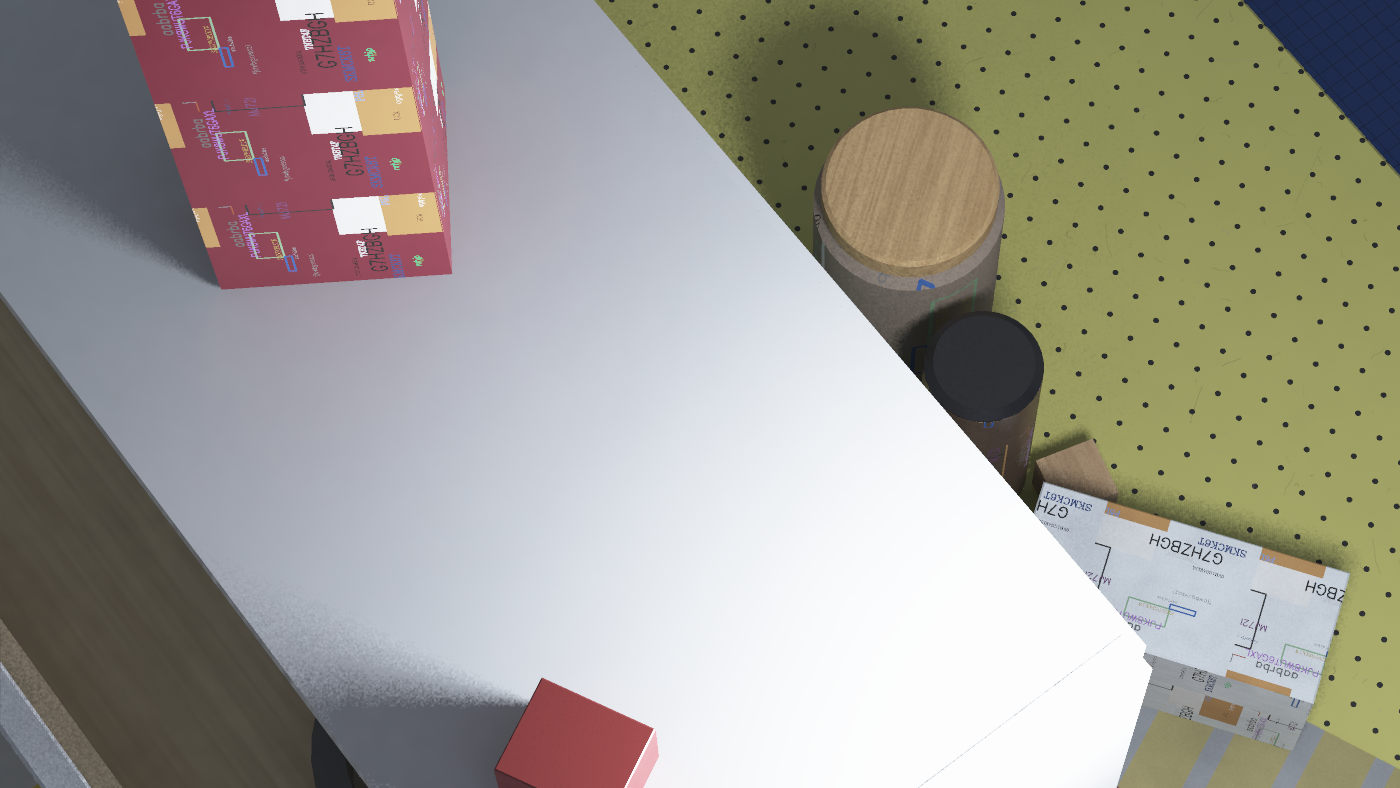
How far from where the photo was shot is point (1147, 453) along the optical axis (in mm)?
1691

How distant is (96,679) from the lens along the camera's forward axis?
1192mm

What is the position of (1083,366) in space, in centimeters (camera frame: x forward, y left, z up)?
(170.8, -18.4, 1.3)

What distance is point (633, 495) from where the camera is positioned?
1102 millimetres

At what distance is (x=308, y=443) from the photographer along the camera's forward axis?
111.1 cm

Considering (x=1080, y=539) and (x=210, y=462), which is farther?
(x=1080, y=539)

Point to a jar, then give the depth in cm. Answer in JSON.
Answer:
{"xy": [910, 223], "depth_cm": 157.1}

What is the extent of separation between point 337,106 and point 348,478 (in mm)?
139

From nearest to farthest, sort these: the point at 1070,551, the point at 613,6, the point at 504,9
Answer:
the point at 504,9
the point at 1070,551
the point at 613,6

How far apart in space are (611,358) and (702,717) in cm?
12.1

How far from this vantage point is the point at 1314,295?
172.0 cm

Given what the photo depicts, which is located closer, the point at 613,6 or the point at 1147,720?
the point at 1147,720

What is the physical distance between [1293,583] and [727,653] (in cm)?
56.3

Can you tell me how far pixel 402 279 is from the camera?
113.2cm

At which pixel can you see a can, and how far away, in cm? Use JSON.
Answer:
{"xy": [989, 386], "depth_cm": 156.1}

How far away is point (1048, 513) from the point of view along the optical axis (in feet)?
5.247

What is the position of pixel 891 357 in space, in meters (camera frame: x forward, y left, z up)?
(1.118, -0.060, 0.011)

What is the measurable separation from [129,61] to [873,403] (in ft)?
0.888

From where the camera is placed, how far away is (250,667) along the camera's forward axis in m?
1.192
